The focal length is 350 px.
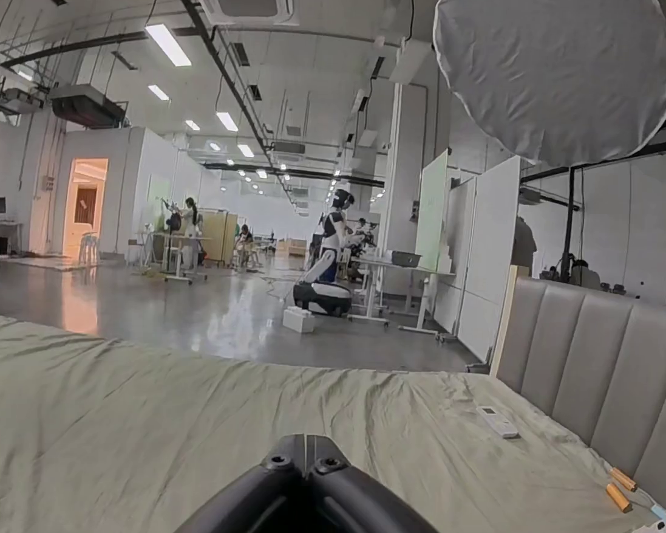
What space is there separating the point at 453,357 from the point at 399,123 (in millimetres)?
4441

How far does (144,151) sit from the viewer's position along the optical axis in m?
6.082

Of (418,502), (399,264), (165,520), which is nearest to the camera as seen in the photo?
(165,520)

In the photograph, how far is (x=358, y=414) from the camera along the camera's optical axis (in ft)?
2.381

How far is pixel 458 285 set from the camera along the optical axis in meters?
3.602

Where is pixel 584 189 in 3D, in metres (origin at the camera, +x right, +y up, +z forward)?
(5.967, 1.898, 6.689)

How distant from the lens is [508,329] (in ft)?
3.389

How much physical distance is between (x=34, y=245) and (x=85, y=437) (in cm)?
739.9

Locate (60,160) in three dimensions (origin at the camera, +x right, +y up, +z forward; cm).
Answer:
(-589.3, 247.9, 576.2)

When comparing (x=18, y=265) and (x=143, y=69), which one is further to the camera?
(x=143, y=69)

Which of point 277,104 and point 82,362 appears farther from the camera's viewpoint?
point 277,104

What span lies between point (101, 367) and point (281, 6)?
3.585 m

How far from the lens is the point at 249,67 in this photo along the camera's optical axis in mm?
6492

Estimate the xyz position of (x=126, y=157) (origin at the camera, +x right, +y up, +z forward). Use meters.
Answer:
(-4.153, 2.316, 5.995)

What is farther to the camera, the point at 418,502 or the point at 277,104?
the point at 277,104

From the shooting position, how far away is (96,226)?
6.028m

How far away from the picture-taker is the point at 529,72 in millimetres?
907

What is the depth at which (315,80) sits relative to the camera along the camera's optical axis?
6.684m

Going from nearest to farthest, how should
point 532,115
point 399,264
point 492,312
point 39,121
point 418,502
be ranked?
point 418,502
point 532,115
point 492,312
point 399,264
point 39,121

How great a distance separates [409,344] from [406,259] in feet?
3.378

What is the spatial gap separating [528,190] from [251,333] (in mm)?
8189

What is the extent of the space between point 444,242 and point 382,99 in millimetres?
4020

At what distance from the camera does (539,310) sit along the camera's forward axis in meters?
0.885
